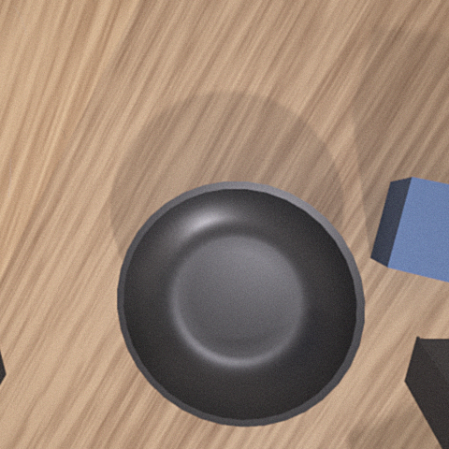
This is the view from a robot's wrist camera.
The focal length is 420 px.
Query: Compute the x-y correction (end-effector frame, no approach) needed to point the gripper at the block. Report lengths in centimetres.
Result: Along its own axes, the gripper should go toward the block by 8.2 cm to the right and 1.6 cm up.
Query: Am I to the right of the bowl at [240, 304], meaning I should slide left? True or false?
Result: false
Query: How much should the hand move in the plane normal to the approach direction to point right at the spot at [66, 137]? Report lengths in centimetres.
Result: To center the spot at [66, 137] on the tool axis, the gripper moves 6.6 cm to the left and 3.2 cm up.
